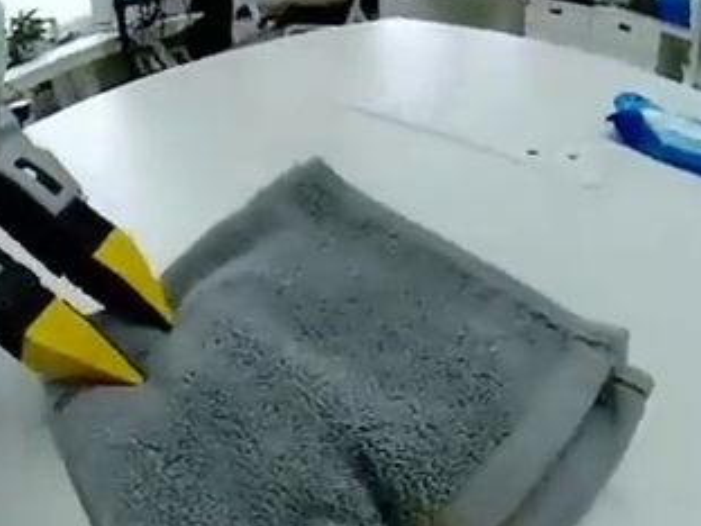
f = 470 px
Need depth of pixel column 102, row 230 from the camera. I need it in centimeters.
17.9 cm
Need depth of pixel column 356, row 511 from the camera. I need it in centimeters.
11.2 cm
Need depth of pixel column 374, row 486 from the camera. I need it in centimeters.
11.5 cm
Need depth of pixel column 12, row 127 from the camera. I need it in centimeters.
16.7 cm
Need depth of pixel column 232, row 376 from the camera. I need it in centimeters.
15.0 cm
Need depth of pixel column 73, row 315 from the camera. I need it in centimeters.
15.1 cm
